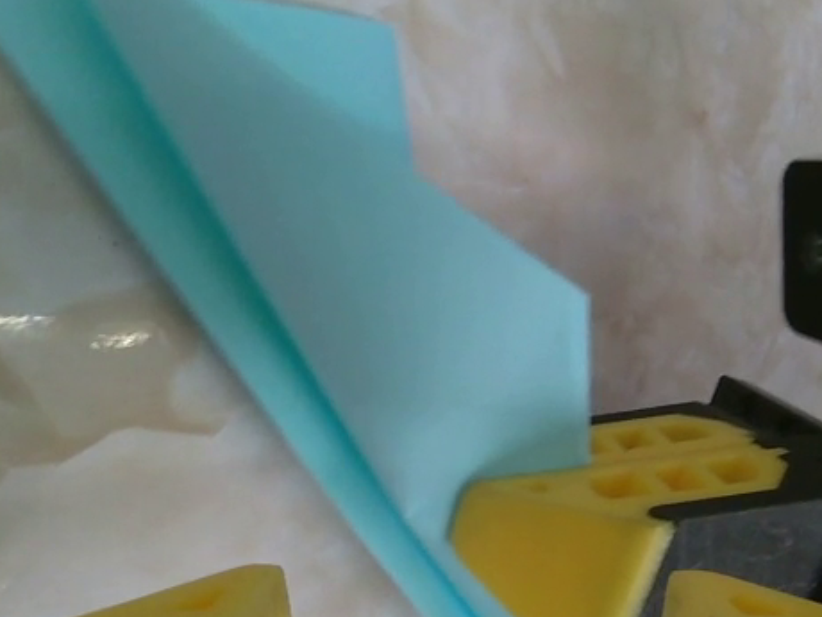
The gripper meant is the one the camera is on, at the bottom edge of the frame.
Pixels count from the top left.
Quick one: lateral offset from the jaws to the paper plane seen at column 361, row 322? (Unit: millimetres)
20 mm left
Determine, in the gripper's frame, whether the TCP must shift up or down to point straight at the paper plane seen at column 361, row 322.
up
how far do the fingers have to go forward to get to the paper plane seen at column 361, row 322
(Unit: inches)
1.6 in
